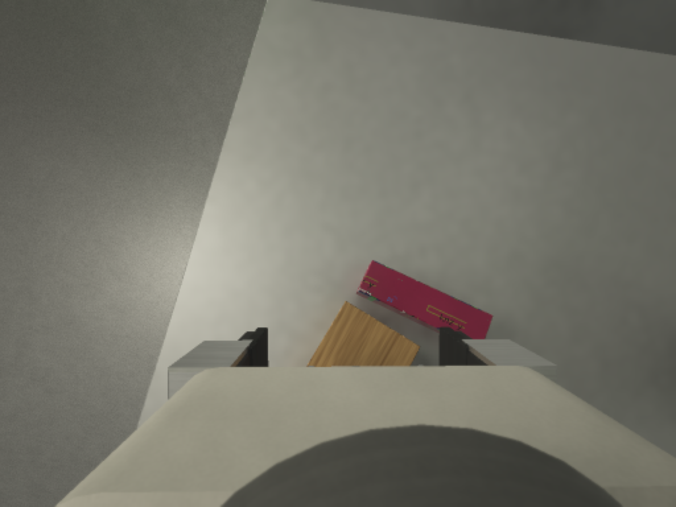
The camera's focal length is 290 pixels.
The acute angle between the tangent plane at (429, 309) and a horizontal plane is 0 deg.
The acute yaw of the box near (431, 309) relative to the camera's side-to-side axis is 25 deg.
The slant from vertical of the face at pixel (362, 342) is 90 deg.
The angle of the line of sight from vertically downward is 13 deg.
